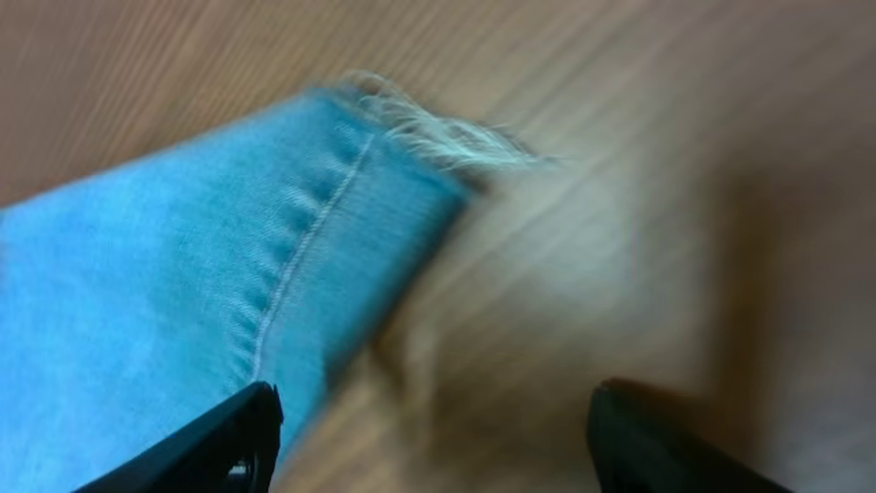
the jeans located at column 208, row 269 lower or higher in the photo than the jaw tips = higher
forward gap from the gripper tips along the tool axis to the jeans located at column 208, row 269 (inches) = 2.2
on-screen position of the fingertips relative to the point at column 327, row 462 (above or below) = above
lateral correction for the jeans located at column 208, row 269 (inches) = left by 2.9
